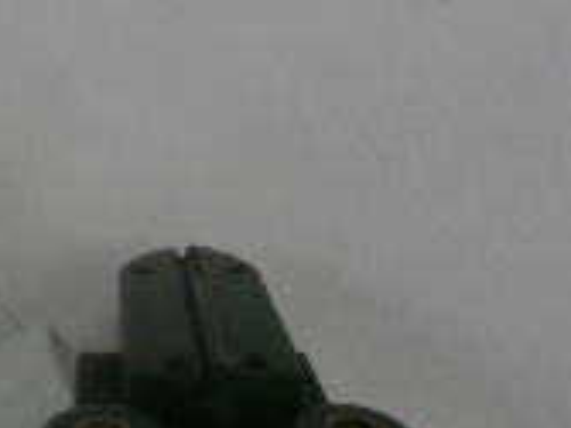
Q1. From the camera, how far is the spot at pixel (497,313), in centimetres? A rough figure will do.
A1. About 12 cm.

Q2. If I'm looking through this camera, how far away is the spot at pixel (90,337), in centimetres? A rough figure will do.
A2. Close to 11 cm.

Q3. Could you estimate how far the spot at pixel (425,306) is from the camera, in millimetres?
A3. Maybe 120 mm.

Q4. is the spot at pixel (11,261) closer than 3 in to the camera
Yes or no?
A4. No.

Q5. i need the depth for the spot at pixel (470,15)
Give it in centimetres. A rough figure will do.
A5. It's 13 cm away.

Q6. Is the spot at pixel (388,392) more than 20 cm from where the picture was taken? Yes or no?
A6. No.

